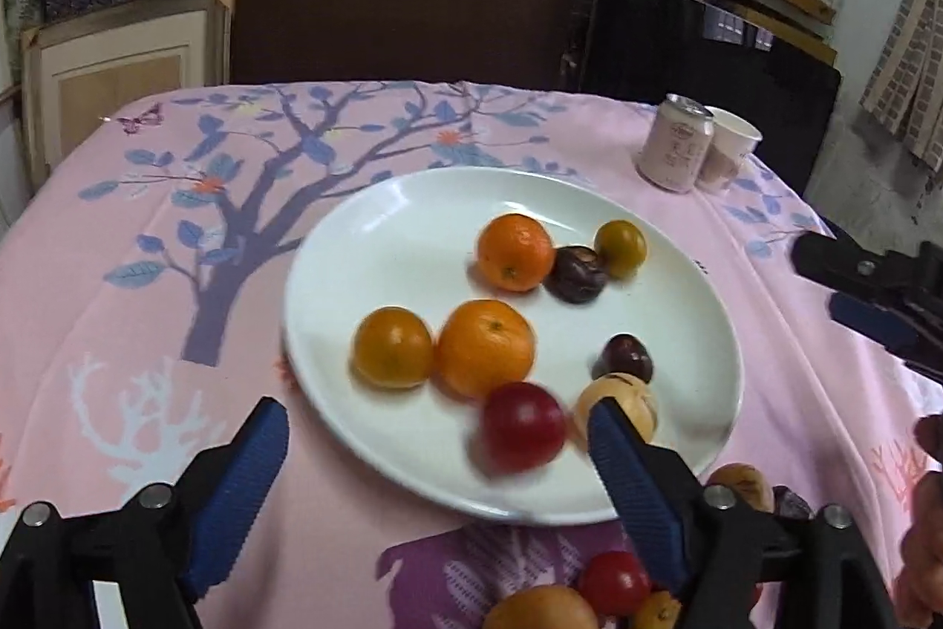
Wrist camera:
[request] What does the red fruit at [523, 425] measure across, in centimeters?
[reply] 3.7 centimeters
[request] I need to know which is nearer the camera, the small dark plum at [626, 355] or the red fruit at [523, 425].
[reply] the red fruit
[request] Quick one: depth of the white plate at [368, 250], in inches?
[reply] 10.9 inches
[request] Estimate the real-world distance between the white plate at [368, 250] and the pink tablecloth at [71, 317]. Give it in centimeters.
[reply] 19.9 centimeters
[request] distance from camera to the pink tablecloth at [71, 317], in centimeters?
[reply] 21.6 centimeters
